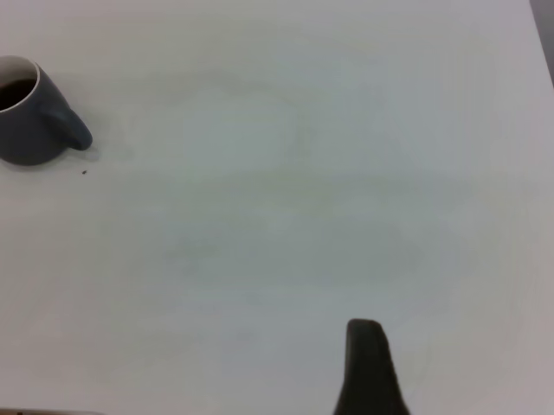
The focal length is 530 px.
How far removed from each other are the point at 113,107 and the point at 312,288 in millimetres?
312

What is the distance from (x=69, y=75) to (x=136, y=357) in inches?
13.98

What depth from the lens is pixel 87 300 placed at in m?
0.494

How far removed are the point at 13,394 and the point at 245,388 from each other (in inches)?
7.79

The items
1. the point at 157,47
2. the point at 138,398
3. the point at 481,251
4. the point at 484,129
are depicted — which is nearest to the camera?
the point at 138,398

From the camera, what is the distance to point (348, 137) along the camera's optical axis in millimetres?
583

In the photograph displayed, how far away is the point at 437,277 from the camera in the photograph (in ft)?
1.643

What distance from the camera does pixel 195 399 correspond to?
44.9 cm

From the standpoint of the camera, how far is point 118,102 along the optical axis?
24.01 inches

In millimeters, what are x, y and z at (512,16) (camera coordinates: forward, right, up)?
(673, 303, 248)

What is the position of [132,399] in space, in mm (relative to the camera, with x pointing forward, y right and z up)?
(450, -119, -159)

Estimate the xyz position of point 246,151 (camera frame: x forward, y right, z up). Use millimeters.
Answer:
(575, -28, 66)

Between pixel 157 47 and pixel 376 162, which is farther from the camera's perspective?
pixel 157 47

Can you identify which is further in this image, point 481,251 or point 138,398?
point 481,251

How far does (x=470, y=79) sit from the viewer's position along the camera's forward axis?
0.621 metres

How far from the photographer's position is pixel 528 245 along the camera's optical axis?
20.32 inches

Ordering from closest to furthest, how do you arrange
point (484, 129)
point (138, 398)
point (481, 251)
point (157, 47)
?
point (138, 398), point (481, 251), point (484, 129), point (157, 47)

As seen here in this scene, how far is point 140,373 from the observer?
46.0 cm

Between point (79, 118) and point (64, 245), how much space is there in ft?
0.472

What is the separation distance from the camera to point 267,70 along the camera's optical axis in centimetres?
63.3

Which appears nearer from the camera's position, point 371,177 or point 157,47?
point 371,177

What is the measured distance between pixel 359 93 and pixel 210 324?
0.316 m

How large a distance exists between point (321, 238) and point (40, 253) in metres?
0.276
